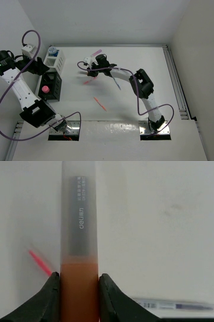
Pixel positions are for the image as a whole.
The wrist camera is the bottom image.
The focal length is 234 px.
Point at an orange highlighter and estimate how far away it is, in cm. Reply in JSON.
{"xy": [79, 249], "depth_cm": 14.1}
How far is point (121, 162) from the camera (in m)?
0.30
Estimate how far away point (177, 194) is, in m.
0.29
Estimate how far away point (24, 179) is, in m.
0.28
